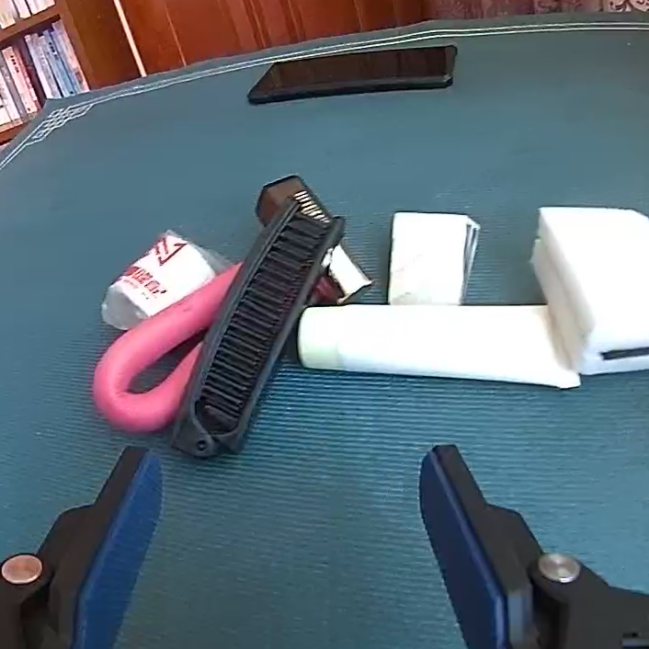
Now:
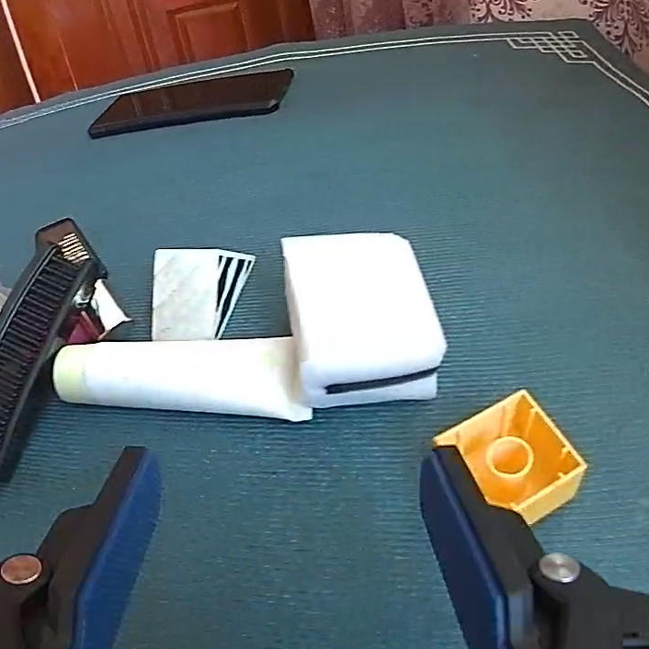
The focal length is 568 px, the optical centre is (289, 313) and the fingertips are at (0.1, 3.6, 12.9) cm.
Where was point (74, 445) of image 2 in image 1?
[316, 413]
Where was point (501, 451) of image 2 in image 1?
out of view
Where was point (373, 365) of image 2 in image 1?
[643, 333]
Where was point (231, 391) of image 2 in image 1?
[496, 357]
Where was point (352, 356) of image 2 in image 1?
[625, 324]
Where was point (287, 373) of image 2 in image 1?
[554, 340]
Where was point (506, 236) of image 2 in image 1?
out of view
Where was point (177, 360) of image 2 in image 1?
[439, 326]
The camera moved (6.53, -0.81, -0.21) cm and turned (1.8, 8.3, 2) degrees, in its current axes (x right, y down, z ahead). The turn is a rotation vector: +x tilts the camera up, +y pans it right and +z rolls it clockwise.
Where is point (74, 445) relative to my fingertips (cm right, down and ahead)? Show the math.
Same point in image 1: (316, 413)
Lens distortion: too large to triangulate
Estimated depth ≈ 20.4 cm
Right of the camera ≈ -8.3 cm
Down from the camera ≈ 5.1 cm
From the fingertips = (right, down, depth) - fingertips = (-8.3, 5.1, 20.4) - (0.1, 3.6, 12.9) = (-8.4, 1.5, 7.5) cm
Between the fingers? no
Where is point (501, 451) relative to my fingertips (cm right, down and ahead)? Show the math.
Same point in image 1: out of view, so can't triangulate
Estimated depth ≈ 14.7 cm
Right of the camera ≈ 5.9 cm
Down from the camera ≈ 3.8 cm
From the fingertips = (right, down, depth) - fingertips = (5.9, 3.8, 14.7) - (0.1, 3.6, 12.9) = (5.8, 0.2, 1.8) cm
Between the fingers? no
